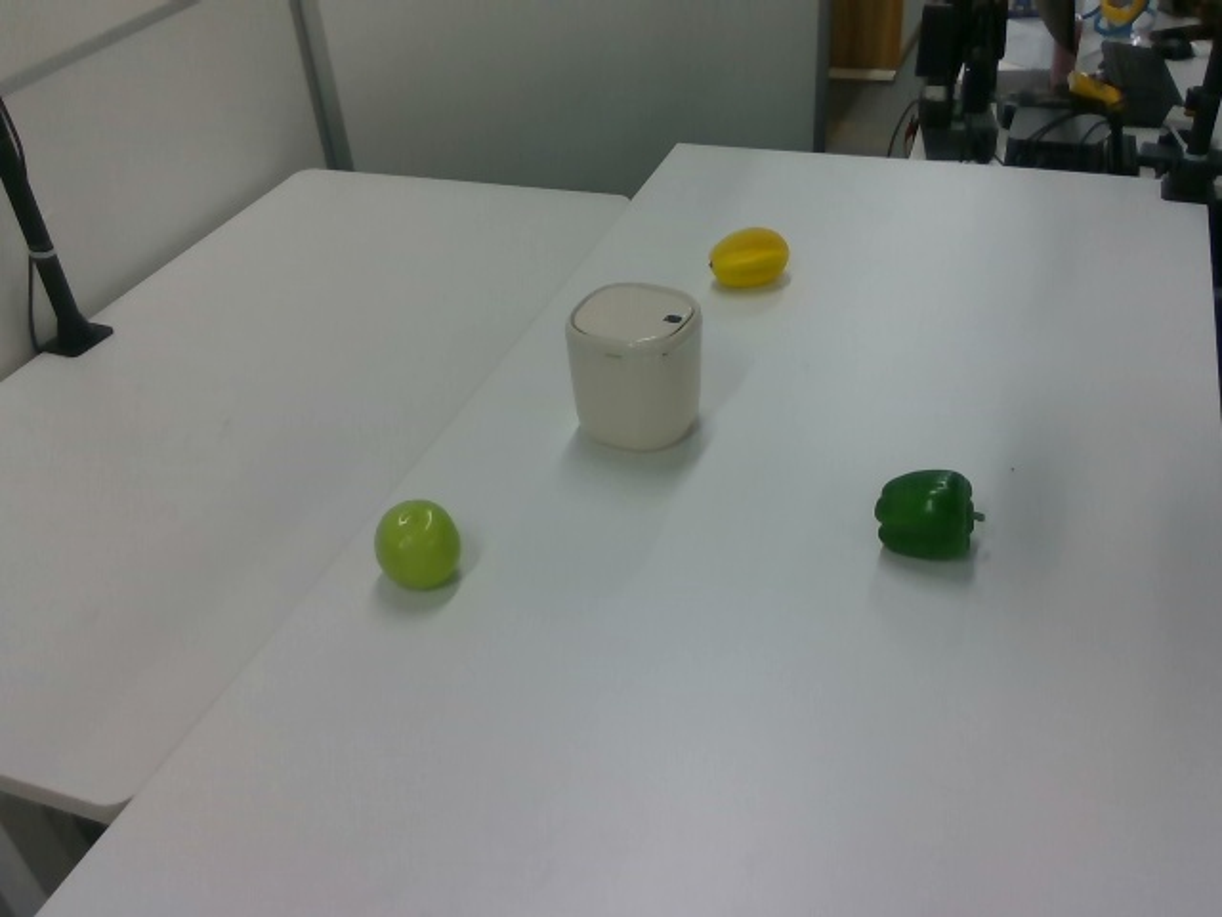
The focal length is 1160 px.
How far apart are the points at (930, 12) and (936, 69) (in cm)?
4.6
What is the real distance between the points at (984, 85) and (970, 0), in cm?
10.4
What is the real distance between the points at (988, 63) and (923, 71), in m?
0.12
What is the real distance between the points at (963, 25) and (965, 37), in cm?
1.2
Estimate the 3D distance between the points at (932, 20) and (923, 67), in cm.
3.8
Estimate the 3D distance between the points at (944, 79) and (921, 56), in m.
0.03
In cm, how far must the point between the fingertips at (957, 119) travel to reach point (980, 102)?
4.4
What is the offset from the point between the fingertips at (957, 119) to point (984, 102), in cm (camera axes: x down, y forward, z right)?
-2.3, 2.3, 3.2
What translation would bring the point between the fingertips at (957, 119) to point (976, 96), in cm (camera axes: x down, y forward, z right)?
-2.9, 2.5, 2.5
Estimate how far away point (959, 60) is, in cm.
99.6
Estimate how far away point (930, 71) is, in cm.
98.3
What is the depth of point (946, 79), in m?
0.98
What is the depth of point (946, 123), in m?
1.02
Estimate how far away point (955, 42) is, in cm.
100.6
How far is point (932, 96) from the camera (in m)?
1.01
